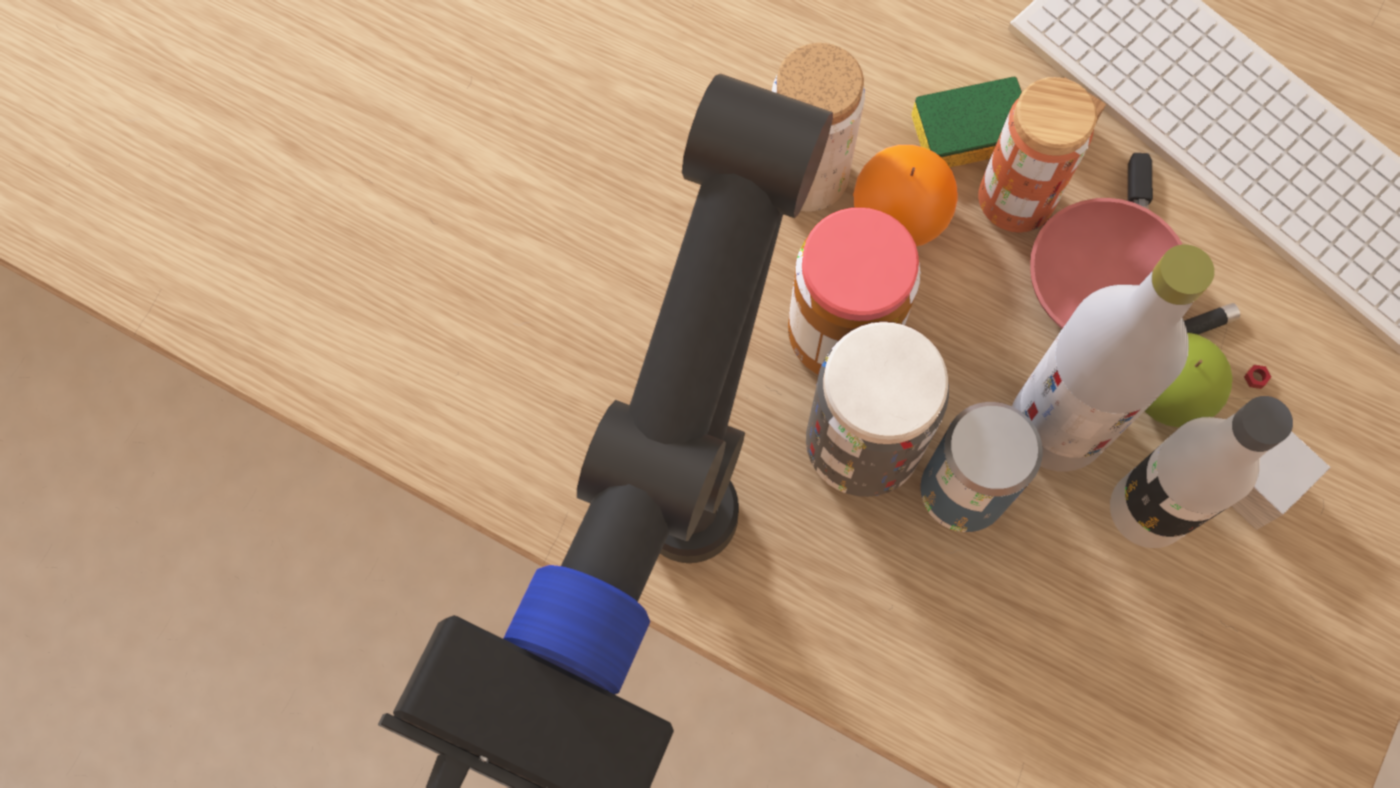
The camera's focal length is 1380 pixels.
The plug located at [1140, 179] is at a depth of 110 cm.
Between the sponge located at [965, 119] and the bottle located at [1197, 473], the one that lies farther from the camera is the sponge.
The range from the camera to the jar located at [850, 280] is 94 cm.
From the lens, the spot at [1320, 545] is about 102 cm away.
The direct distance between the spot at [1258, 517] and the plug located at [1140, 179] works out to 28 cm.
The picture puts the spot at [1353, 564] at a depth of 102 cm.
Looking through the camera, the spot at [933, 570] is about 102 cm away.
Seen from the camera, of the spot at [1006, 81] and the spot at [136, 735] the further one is the spot at [136, 735].
